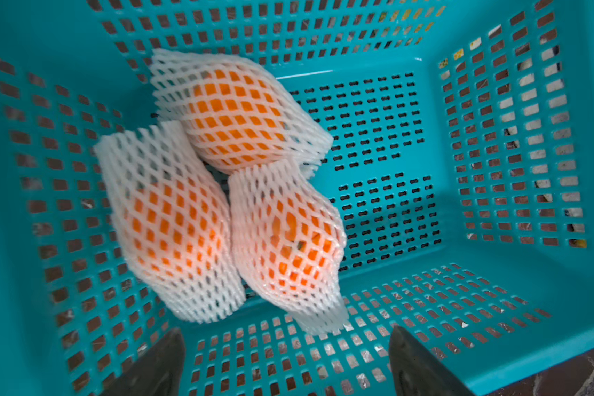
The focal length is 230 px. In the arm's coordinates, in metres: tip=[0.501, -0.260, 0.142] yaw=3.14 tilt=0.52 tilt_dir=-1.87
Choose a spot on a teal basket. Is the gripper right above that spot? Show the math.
Teal basket: pixel (461, 97)
Spot straight below the gripper: (270, 294)
Gap right in the image ≈ 0.181 m
Gap up in the image ≈ 0.148 m
Image right, in the arm's axes = (cos(yaw), sin(yaw)) = (cos(3.14), sin(3.14)) = (-1.000, 0.002)
Image up, in the arm's axes = (-sin(yaw), cos(yaw)) = (-0.002, -1.000)
Move = gap right × image right + gap up × image up = 0.181 × (-1.000, 0.002) + 0.148 × (-0.002, -1.000) = (-0.181, -0.148) m
Target = tip + move = (0.501, -0.260) + (-0.181, -0.148) = (0.320, -0.408) m
Distance to move = √((-0.181)² + (-0.148)²) = 0.234 m
Lined up (within 0.02 m)? 0.234 ≥ 0.02, so no
